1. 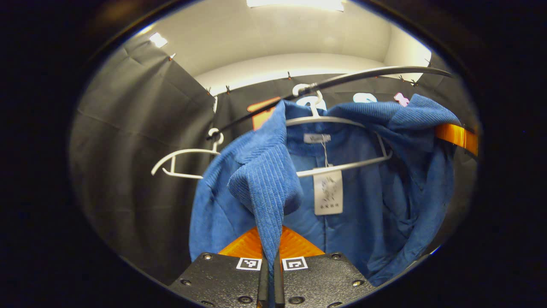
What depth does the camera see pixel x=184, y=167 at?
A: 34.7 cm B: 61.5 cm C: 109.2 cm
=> B
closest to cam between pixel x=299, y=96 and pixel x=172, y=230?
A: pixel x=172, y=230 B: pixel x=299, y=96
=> B
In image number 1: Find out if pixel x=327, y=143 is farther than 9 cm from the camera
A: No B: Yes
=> B
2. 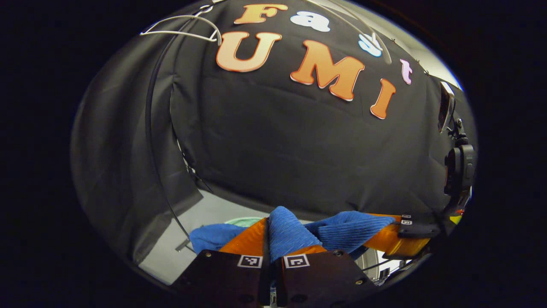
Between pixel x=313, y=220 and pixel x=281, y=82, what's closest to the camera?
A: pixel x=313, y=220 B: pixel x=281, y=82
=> B
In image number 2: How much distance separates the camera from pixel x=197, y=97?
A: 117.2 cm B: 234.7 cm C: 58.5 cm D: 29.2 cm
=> C
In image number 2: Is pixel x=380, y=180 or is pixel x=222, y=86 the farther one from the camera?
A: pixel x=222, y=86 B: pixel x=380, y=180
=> B
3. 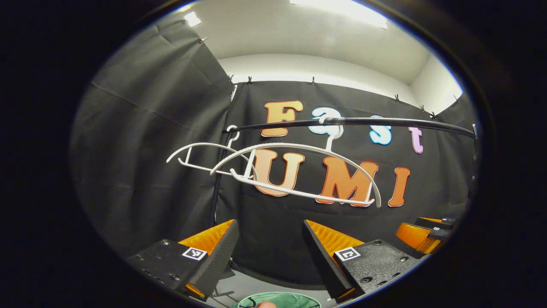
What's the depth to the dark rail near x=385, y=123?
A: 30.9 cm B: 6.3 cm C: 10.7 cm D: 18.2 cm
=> D
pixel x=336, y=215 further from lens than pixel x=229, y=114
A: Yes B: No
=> B
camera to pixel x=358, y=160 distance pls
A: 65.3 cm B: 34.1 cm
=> A
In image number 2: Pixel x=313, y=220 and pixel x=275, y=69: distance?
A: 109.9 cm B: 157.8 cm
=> A
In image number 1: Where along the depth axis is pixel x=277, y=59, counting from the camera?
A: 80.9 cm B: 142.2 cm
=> B
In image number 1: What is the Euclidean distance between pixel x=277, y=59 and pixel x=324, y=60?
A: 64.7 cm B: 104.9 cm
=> A
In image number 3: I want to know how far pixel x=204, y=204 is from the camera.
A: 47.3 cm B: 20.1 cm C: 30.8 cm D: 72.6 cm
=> D
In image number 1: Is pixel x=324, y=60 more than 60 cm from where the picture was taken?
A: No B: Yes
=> B
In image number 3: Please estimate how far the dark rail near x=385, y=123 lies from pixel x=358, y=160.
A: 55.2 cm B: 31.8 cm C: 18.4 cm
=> A
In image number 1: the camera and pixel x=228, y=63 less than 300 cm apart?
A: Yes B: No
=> A
